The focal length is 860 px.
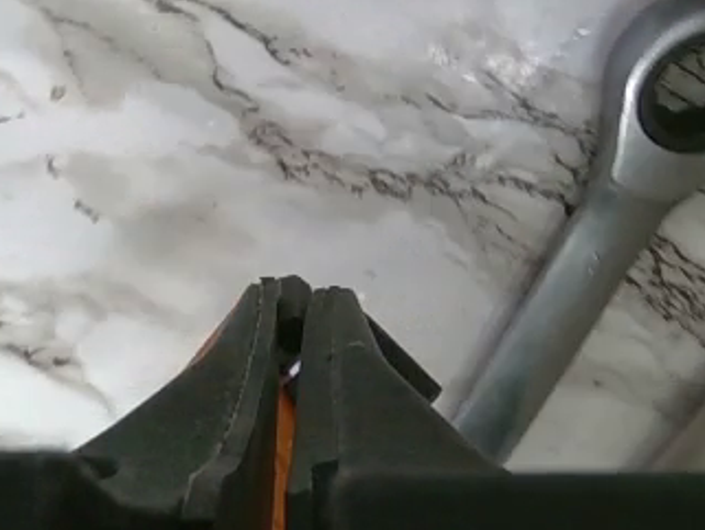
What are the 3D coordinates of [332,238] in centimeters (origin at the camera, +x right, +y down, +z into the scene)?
(-0.4, -0.6, 18.8)

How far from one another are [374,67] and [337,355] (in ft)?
0.236

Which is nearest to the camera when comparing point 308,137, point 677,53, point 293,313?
point 293,313

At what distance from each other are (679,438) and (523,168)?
9.7cm

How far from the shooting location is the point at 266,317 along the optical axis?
4.90 inches

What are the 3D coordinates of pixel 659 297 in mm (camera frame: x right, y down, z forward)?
(71, 7, 201)

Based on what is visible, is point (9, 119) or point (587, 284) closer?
point (9, 119)

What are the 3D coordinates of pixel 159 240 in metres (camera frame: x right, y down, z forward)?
(-0.042, -0.005, 0.188)

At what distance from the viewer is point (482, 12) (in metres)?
0.154

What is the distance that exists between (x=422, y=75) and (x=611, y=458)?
0.427 feet

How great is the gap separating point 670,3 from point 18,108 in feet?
0.408

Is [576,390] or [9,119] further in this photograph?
[576,390]

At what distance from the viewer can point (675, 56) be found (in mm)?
148

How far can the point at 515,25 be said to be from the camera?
0.510ft

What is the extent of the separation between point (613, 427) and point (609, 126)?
3.89 inches

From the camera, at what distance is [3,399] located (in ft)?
0.721

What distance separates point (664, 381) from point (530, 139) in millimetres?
84

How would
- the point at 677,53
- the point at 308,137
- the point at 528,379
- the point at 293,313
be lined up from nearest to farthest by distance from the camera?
the point at 293,313
the point at 677,53
the point at 308,137
the point at 528,379

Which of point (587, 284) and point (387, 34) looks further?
point (587, 284)

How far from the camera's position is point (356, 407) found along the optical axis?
0.300 feet

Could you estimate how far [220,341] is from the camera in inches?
4.48

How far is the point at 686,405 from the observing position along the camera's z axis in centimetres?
22.4

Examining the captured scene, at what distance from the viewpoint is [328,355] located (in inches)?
4.25
